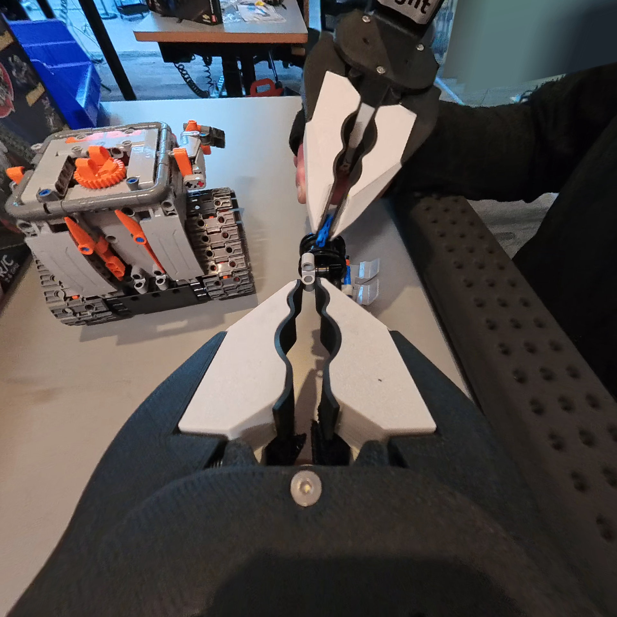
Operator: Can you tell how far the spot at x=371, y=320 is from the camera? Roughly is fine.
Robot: Approximately 10 cm
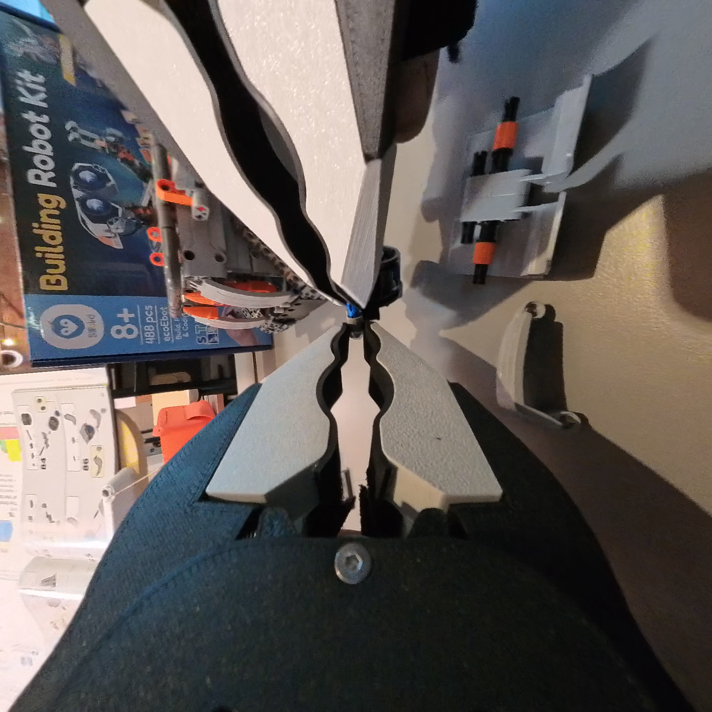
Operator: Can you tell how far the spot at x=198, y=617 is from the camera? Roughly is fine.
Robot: Approximately 4 cm
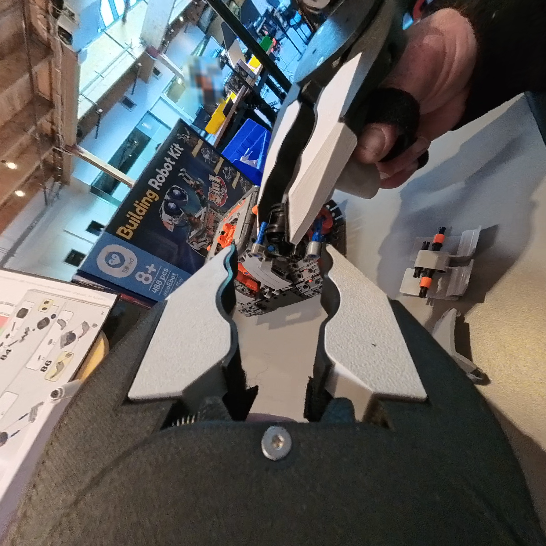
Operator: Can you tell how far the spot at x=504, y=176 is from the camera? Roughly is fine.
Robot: Approximately 19 cm
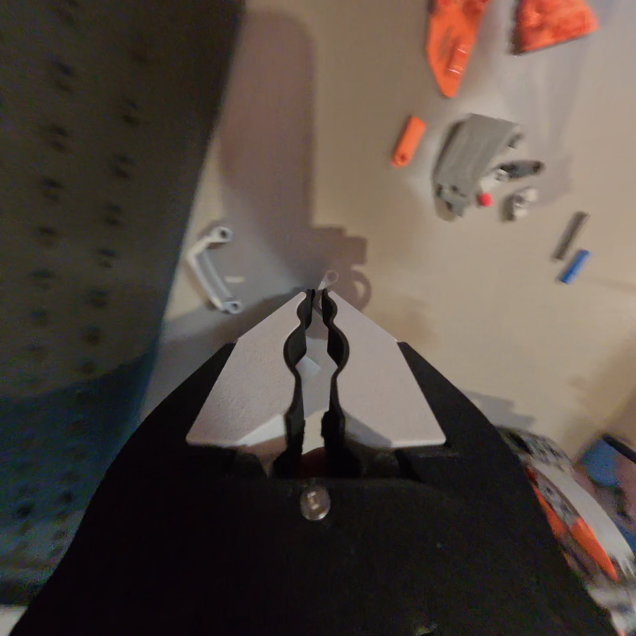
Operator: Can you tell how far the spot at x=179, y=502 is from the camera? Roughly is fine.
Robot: Approximately 5 cm
